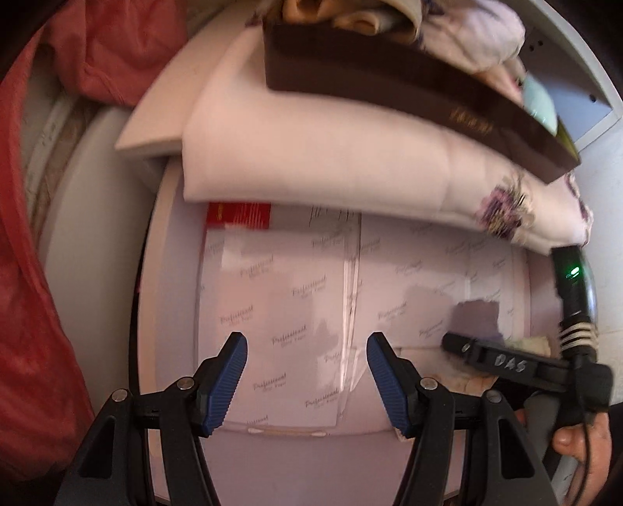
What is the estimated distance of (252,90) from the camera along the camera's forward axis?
161 mm

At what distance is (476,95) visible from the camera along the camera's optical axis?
0.133 m

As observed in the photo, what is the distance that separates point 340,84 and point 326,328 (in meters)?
0.217

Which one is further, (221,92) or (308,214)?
(308,214)

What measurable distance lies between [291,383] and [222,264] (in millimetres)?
139

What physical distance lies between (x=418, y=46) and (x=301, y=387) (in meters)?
0.298

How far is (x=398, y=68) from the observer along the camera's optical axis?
0.130m

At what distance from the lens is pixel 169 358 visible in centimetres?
19.5

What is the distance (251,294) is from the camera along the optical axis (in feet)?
0.885

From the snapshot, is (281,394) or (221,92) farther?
(281,394)

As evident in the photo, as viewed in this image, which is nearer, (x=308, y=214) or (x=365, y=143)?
(x=365, y=143)

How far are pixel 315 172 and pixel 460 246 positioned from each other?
228mm

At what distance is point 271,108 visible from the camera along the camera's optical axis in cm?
15.9

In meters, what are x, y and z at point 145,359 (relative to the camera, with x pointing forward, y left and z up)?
(0.171, 0.118, -0.070)

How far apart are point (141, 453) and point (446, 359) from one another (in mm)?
304

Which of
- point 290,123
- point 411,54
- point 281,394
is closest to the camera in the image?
point 411,54

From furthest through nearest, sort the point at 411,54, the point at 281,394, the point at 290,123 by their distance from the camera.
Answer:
the point at 281,394 > the point at 290,123 > the point at 411,54

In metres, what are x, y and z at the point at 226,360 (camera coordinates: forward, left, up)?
(0.087, 0.027, -0.033)

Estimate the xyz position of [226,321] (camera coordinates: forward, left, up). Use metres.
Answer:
(0.262, 0.076, -0.056)

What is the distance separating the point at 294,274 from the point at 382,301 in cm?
9.7

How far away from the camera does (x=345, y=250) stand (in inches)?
11.22

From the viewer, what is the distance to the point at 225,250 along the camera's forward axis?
27.4cm

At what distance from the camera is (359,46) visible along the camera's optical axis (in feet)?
0.387
